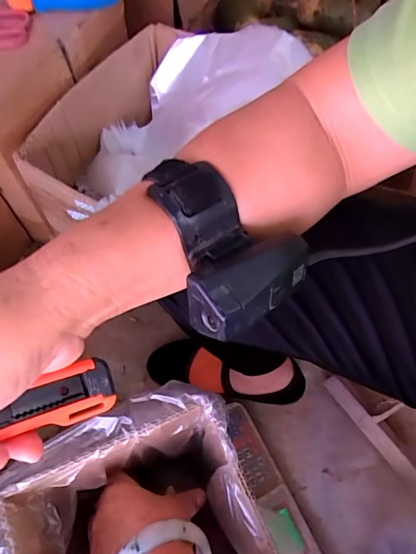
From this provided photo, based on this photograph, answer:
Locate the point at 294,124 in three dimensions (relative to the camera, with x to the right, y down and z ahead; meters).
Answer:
(0.049, -0.085, 0.233)

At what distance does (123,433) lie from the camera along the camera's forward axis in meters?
0.282

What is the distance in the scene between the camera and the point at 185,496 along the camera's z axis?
0.355m

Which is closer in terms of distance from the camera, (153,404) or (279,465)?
(153,404)

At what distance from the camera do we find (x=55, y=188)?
530 millimetres

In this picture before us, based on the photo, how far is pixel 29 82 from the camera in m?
0.582

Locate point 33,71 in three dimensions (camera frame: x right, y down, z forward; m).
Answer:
(-0.233, -0.274, 0.580)

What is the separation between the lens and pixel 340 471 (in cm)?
58.4

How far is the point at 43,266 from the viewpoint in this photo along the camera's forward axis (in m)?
0.184

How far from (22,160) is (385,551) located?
65.6cm

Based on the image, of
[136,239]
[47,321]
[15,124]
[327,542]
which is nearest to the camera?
[47,321]

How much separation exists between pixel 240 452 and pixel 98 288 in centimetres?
44.9

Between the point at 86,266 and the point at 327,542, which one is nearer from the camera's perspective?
the point at 86,266

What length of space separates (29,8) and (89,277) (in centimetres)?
61.5

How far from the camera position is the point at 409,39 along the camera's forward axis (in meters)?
0.203

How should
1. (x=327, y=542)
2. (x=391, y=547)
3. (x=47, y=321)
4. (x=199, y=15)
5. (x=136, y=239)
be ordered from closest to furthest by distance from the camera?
(x=47, y=321)
(x=136, y=239)
(x=391, y=547)
(x=327, y=542)
(x=199, y=15)

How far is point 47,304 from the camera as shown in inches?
6.89

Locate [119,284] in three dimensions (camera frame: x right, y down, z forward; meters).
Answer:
(-0.042, 0.004, 0.200)

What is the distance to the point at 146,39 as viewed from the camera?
25.97 inches

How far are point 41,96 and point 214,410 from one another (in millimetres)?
518

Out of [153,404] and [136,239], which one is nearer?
[136,239]

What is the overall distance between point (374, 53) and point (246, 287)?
139 mm

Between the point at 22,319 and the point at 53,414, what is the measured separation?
0.226 ft
